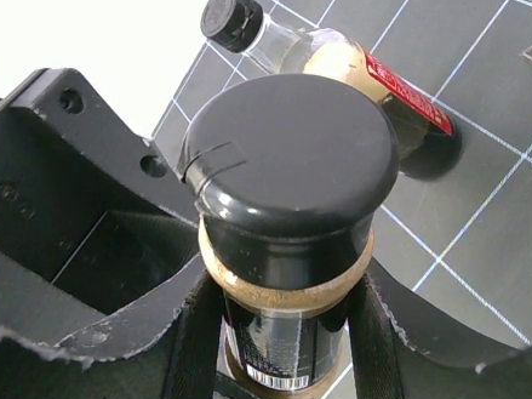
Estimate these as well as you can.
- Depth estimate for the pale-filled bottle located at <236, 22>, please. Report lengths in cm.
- Close to 25.0 cm.
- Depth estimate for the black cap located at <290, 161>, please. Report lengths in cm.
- Close to 8.5 cm.
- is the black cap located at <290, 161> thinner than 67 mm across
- Yes
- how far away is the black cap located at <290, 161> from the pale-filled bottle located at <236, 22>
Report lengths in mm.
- Looks like 188 mm.
